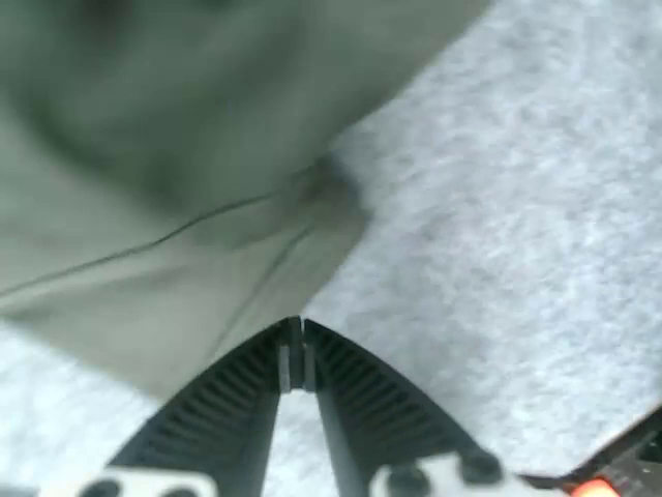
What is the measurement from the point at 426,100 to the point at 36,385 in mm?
180

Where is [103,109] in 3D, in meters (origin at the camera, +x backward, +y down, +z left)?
(-0.128, -0.038, 0.062)

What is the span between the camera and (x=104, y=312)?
0.560 feet

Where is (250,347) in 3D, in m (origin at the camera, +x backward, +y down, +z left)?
(-0.116, 0.024, 0.019)

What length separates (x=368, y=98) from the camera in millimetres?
134

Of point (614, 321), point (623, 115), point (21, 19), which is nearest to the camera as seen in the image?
point (21, 19)

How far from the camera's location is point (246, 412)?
0.313ft

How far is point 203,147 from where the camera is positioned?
134mm

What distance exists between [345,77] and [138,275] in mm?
96

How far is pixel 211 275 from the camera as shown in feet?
0.542

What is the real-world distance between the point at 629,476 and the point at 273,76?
22.5cm

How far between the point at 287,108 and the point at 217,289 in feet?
0.236

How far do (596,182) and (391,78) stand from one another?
0.077 metres

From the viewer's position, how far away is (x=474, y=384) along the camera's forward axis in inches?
7.39

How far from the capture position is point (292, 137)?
132 millimetres

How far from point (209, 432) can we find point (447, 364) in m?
0.118

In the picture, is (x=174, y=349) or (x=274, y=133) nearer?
(x=274, y=133)

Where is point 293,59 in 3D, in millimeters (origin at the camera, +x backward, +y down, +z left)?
(-123, -50, 9)

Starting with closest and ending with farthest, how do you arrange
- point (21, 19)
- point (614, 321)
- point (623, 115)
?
point (21, 19)
point (623, 115)
point (614, 321)

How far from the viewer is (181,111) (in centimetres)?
12.9

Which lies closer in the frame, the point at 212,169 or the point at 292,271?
the point at 212,169

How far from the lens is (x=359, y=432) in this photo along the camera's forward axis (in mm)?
90

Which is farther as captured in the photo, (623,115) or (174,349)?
(174,349)
